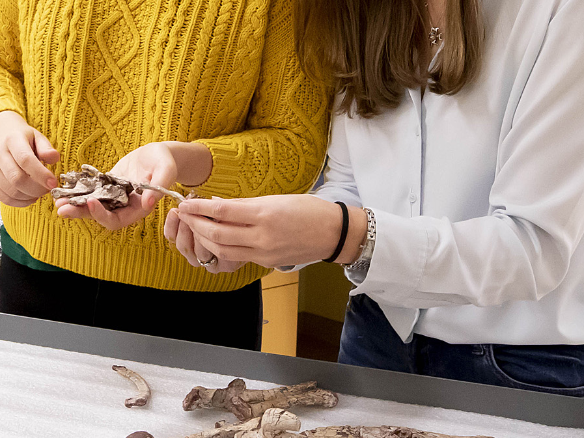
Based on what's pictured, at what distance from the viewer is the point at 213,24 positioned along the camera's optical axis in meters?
1.26

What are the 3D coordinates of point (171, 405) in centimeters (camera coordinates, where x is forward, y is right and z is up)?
(97, -12, -19)

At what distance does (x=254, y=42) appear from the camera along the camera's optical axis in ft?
4.20

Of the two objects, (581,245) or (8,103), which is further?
(8,103)

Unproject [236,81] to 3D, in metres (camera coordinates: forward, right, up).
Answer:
(1.30, -0.08, 0.20)

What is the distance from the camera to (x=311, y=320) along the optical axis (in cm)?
447

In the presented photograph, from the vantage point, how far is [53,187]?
1139mm

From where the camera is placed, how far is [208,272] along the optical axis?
4.30 ft

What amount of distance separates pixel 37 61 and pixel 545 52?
0.70m

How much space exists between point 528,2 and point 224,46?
1.43ft

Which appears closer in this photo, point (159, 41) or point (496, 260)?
point (496, 260)

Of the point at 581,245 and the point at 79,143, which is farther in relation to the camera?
the point at 79,143

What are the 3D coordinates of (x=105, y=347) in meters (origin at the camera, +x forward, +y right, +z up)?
(1.09, -0.21, -0.14)

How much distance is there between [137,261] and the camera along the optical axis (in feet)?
4.32

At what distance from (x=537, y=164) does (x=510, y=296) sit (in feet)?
0.47

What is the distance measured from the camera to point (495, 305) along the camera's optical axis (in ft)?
3.45

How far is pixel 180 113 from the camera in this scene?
4.19ft

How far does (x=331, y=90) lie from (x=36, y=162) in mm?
397

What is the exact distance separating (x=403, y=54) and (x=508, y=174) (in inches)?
9.2

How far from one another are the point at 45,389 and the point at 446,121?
54cm

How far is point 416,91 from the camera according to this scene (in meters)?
1.14
